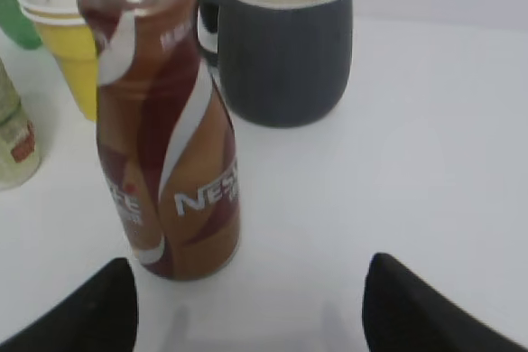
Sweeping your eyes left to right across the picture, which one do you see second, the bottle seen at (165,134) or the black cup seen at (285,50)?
the black cup
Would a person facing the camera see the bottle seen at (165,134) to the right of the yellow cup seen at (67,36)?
no
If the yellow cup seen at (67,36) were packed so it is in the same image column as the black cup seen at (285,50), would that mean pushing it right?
yes
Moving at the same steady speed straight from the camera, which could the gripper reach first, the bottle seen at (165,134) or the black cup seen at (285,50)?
the bottle
